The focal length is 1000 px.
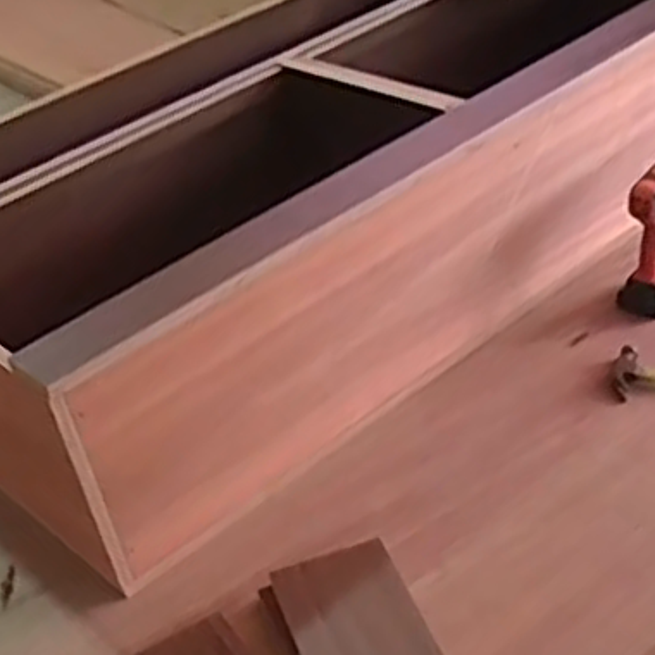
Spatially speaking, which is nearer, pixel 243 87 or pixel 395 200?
pixel 395 200

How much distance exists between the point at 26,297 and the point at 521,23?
99.1cm

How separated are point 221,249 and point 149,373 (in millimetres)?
158

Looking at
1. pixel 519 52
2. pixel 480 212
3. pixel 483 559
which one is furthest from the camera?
pixel 519 52

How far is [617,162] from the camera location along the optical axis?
1694mm

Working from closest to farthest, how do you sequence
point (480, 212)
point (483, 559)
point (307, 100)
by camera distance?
point (483, 559) < point (480, 212) < point (307, 100)

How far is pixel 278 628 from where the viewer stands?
1.115 m

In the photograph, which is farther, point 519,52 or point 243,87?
point 519,52

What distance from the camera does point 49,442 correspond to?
109.3 centimetres

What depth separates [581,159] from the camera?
1.613m

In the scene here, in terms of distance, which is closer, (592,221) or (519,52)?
(592,221)

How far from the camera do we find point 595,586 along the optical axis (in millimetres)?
1136

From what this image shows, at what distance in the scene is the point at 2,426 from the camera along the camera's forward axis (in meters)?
1.179

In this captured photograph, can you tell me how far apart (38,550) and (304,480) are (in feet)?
1.181

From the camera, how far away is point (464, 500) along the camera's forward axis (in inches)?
50.44

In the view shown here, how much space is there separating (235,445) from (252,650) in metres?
0.270

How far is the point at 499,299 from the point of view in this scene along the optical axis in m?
1.597

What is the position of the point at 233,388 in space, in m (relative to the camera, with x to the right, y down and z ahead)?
(-0.114, 0.077, 1.226)

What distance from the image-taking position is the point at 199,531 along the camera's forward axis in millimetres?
1241

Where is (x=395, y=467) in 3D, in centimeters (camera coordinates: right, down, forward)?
(9.3, 19.4, 136.8)

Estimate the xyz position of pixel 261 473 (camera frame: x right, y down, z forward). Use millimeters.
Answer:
(-87, 190, 1293)

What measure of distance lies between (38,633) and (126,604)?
0.114m

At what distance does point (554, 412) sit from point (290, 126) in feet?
2.098
